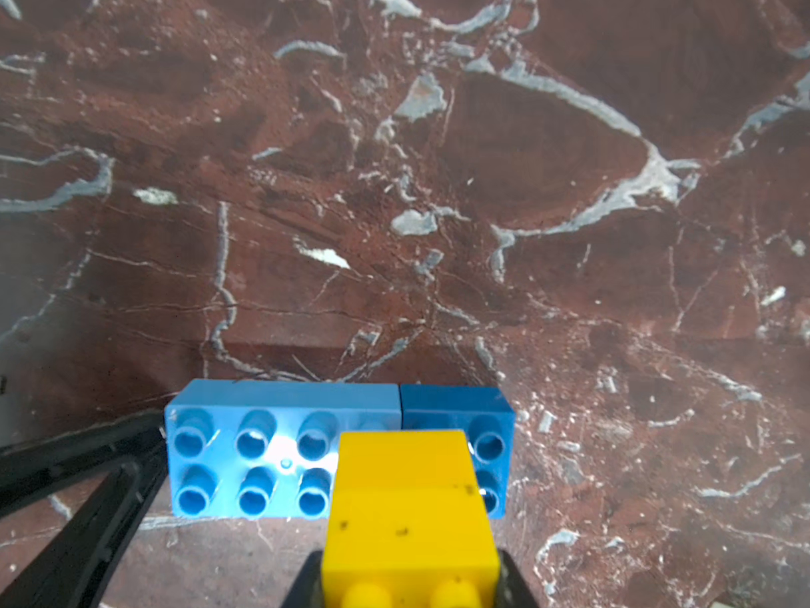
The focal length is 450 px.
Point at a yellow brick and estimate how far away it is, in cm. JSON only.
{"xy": [409, 560], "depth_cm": 8.1}
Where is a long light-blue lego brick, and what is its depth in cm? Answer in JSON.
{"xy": [253, 435], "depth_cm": 12.2}
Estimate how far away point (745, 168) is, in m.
0.135
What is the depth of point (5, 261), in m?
0.128
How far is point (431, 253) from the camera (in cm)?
13.5
